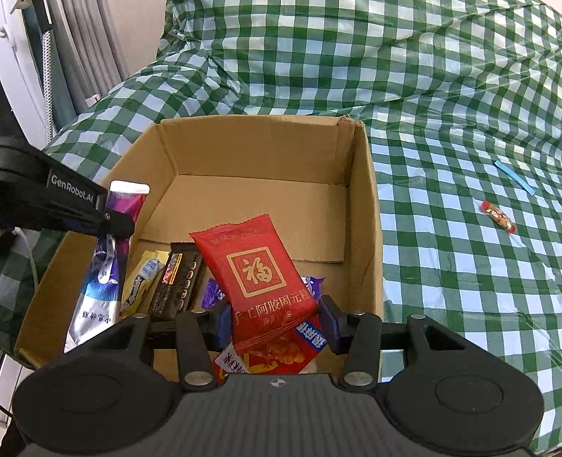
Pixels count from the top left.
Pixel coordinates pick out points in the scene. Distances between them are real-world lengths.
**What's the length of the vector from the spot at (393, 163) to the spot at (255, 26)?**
It comes to 40.0cm.

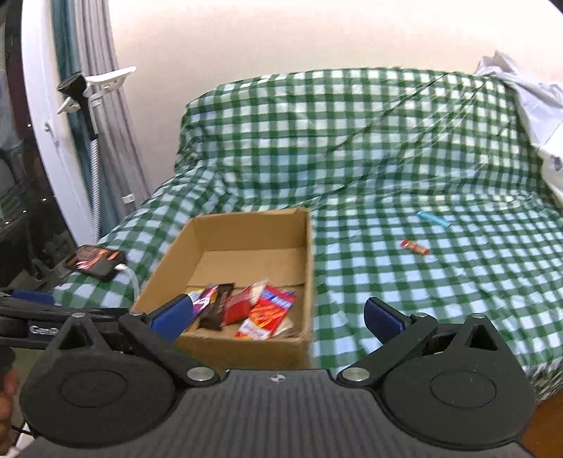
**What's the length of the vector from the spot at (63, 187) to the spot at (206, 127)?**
It comes to 74.1cm.

